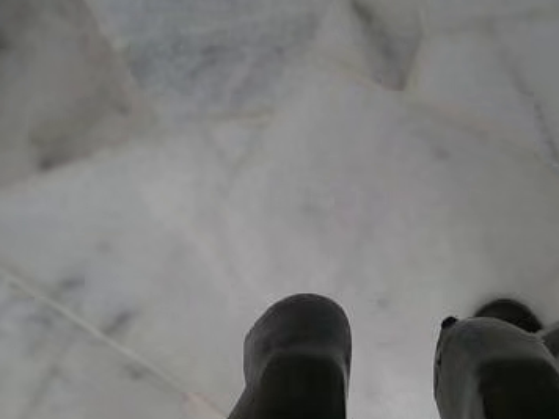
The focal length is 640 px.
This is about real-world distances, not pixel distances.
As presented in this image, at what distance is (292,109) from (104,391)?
13.77 inches

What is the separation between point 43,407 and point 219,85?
388 millimetres

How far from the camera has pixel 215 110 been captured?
2.067 feet

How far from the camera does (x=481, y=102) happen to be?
57.2 centimetres

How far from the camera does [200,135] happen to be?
0.635 metres

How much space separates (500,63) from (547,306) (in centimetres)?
22.5

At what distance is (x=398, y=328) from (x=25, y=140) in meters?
0.419

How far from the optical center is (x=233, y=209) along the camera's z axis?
24.80 inches

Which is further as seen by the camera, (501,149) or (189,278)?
(189,278)

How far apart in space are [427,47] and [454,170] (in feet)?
0.371

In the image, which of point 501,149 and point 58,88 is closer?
point 501,149

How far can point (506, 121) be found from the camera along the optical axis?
0.567 m

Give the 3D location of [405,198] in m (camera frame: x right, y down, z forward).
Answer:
(0.118, -0.010, 0.590)

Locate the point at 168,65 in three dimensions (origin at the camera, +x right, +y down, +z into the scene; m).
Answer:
(-0.105, -0.137, 0.639)

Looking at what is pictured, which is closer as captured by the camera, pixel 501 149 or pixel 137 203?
pixel 501 149

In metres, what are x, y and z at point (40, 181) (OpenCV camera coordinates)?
(-0.242, -0.027, 0.675)

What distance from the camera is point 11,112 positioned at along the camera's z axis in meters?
0.679

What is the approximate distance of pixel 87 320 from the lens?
669 mm

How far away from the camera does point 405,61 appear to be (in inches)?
23.08

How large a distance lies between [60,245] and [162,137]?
0.515 feet

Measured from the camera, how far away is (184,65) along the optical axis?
636mm
